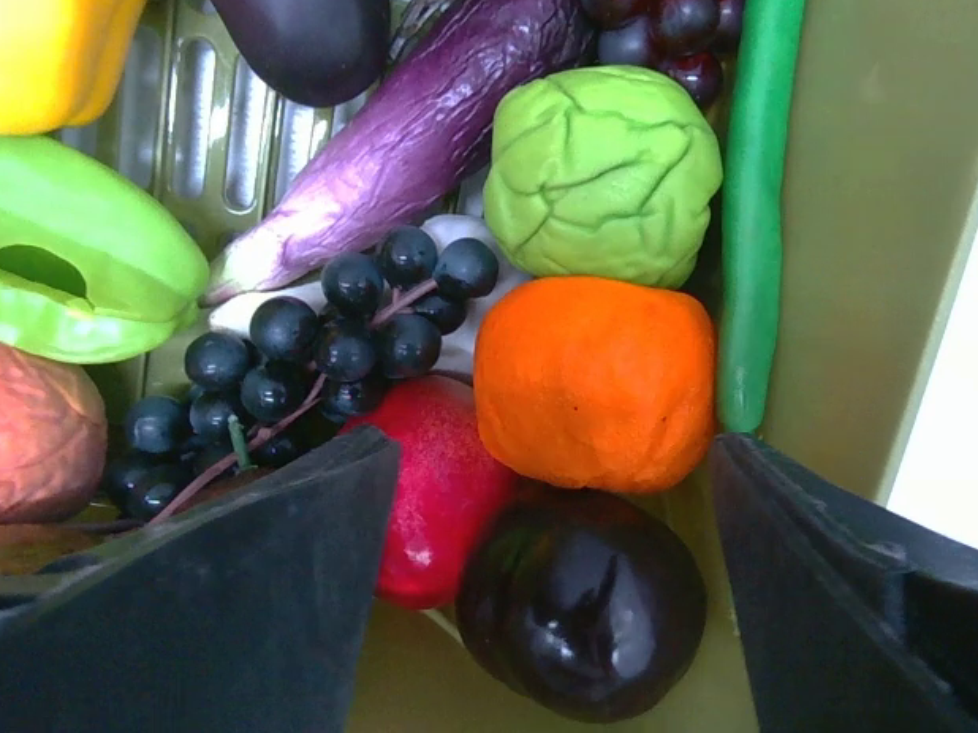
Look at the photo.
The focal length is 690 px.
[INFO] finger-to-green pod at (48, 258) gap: 5.6 in.
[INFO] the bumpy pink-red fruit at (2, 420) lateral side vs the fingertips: Left.
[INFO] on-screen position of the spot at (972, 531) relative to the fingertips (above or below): Below.
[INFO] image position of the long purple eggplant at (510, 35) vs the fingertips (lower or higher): Higher.
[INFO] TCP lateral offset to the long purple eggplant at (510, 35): Left by 0.5 in.
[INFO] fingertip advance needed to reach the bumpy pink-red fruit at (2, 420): 0.7 in.
